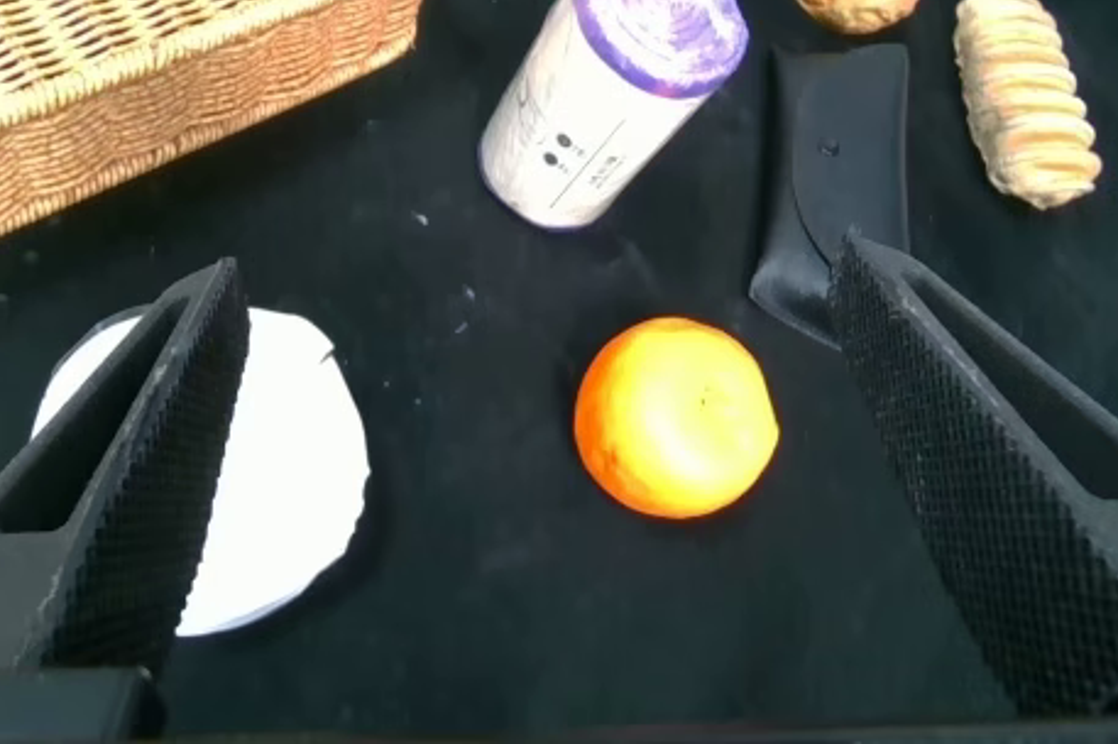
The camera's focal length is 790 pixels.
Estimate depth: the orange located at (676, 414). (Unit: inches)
about 11.0in

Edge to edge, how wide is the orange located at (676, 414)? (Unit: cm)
about 7.3cm

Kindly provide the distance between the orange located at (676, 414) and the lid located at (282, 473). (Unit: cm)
about 13.6cm

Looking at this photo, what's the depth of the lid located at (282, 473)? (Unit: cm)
about 24.8cm

